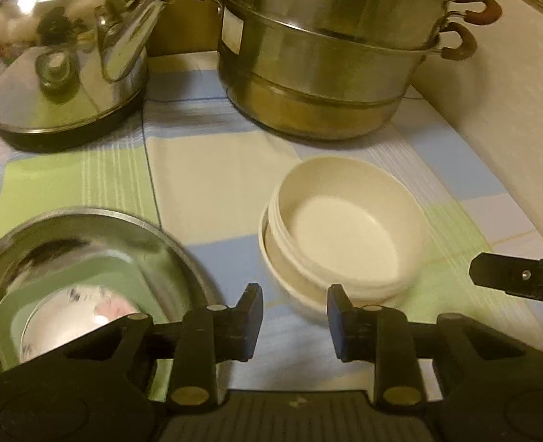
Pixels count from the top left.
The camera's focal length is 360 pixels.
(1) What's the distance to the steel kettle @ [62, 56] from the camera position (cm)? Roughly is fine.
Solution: 29 cm, roughly.
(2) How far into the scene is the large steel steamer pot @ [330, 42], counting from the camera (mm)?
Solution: Maybe 313 mm.
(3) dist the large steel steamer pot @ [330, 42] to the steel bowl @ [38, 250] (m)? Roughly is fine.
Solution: It comes to 0.32 m.
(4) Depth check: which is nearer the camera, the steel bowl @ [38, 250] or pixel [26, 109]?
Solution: I'd say the steel bowl @ [38, 250].
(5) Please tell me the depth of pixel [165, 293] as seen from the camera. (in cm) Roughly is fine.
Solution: 27 cm or so.
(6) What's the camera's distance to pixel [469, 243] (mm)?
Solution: Depth: 376 mm.
